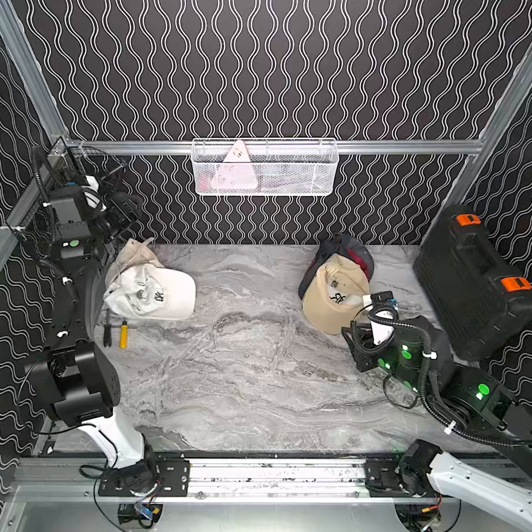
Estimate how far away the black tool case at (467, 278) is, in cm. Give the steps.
Real size ~ 24.5 cm
Opposite edges: (432, 301), (502, 255)
Apparent size = sqrt((502 - 432)**2 + (301 - 255)**2) = 84 px
Focal length ~ 330 px
Depth = focal length * real size / apparent size = 330 * 24.5 / 84 = 96.2 cm
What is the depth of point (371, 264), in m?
1.13
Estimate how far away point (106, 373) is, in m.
0.49
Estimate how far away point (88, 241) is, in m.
0.59
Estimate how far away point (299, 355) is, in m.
0.96
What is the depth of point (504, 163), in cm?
89.0
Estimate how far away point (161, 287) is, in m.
1.06
